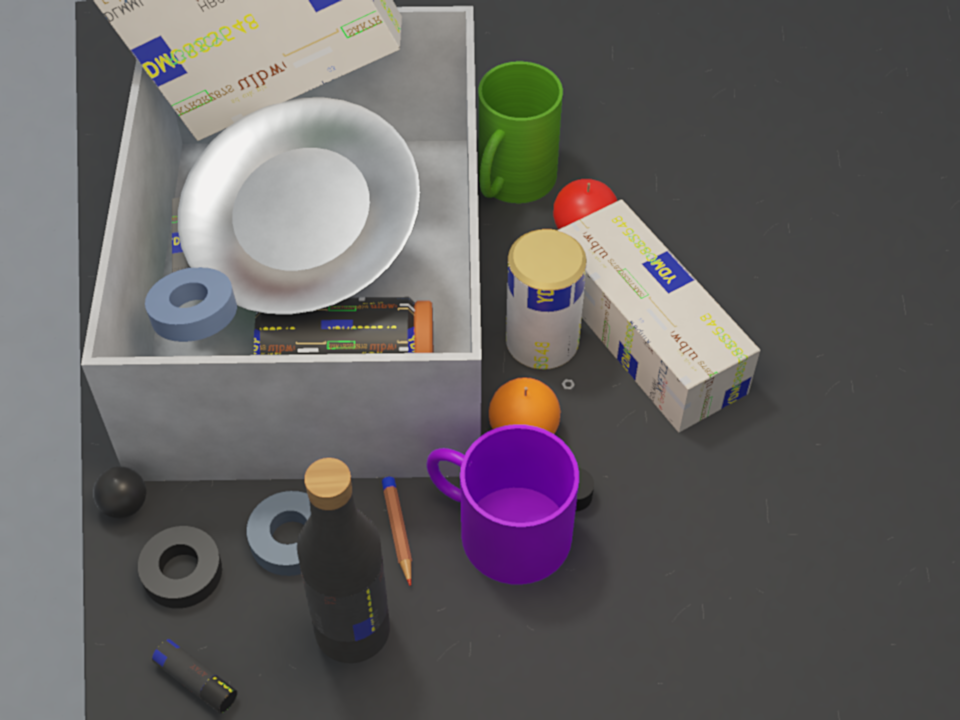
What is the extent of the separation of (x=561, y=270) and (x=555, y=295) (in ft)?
0.070

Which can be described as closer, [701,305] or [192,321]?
[192,321]

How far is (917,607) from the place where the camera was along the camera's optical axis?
1131 millimetres

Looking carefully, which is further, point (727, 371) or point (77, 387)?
point (77, 387)

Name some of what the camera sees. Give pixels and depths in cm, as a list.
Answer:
- can (545, 298): 117.8 cm
- mug (518, 141): 131.4 cm

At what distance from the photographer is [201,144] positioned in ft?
4.672

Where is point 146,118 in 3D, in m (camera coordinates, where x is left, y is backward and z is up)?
(0.298, -1.262, 0.216)

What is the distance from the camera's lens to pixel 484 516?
1.069m

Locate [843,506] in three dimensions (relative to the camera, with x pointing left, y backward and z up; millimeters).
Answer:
(-305, -1185, -123)

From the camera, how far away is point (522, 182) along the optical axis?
1.359 metres

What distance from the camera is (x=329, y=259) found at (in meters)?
1.183

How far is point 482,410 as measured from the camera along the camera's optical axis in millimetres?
1240

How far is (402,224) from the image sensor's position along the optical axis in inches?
46.28

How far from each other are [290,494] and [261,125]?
327mm

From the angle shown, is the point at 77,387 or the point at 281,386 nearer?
the point at 281,386

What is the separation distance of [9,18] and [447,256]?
5.244 feet

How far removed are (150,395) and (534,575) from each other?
335mm

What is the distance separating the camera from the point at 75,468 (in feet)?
6.664
